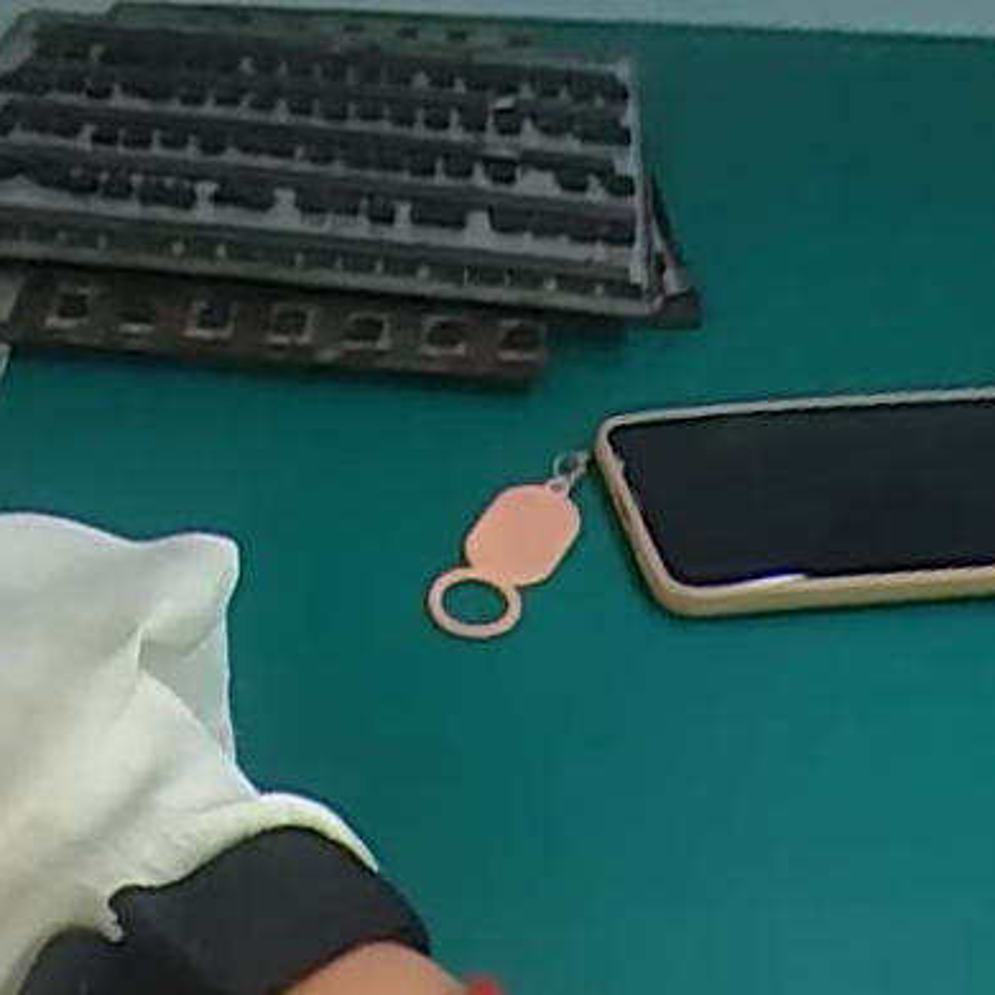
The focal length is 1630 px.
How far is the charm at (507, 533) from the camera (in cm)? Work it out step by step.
Edges: (585, 450), (450, 636)
True size: about 6.1 cm
Apparent size = sqrt((585 - 450)^2 + (636 - 450)^2) = 230 px
Distance from the camera = focal length * true size / apparent size = 1630 * 6.1 / 230 = 43.2 cm
